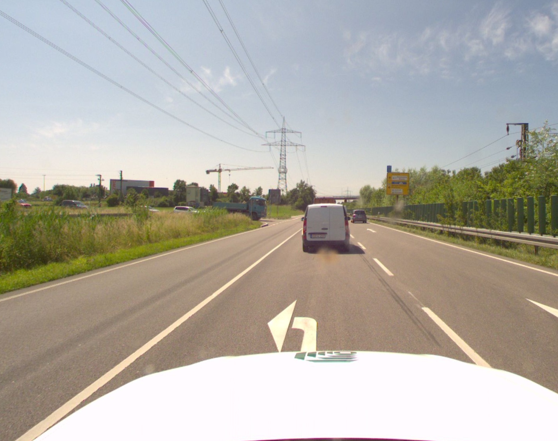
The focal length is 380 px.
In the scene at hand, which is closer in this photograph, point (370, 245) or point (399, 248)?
point (399, 248)

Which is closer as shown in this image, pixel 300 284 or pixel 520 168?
pixel 300 284

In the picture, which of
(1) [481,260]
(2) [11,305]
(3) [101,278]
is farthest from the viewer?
(1) [481,260]

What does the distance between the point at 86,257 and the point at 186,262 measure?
4000 millimetres

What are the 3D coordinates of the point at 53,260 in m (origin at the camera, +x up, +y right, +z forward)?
(-1.17, -6.80, 12.58)

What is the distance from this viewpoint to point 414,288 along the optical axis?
7100mm

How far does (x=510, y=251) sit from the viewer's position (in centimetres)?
1191

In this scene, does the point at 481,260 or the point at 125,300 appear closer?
the point at 125,300

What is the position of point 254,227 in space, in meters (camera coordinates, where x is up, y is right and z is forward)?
(-0.56, -2.00, 34.78)

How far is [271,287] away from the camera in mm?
7708

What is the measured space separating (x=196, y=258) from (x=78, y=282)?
4.46 m

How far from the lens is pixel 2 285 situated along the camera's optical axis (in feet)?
27.3

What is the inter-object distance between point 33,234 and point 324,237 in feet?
29.0

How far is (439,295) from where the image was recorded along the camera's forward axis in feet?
21.0

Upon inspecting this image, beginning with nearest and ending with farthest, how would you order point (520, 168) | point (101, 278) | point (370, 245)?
point (101, 278)
point (370, 245)
point (520, 168)

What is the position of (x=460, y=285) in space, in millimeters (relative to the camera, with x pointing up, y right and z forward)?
(-1276, 3635, 7280)

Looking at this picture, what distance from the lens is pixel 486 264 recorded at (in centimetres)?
990

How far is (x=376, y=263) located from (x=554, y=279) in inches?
170

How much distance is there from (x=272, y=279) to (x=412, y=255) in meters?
6.01

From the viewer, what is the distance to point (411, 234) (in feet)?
74.8

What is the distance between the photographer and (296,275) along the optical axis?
8906 millimetres

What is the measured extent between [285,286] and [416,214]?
2228 cm

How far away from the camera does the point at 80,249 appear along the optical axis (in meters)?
13.9
